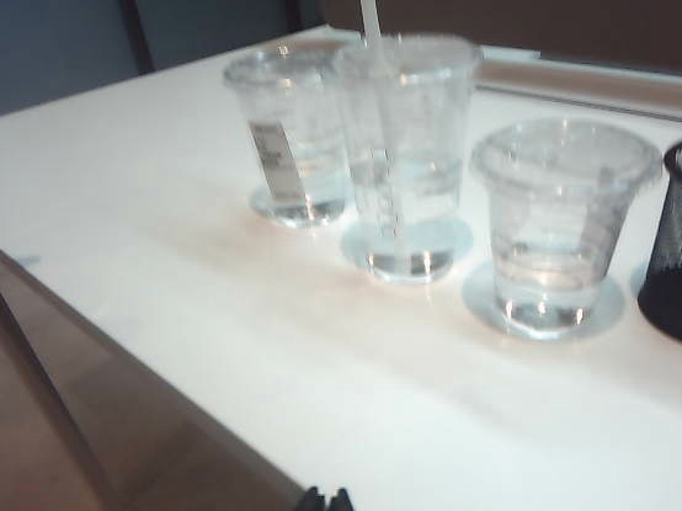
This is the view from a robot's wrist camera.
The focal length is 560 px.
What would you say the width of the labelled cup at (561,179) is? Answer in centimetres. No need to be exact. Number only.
8
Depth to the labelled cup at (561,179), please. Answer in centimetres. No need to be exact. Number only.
27
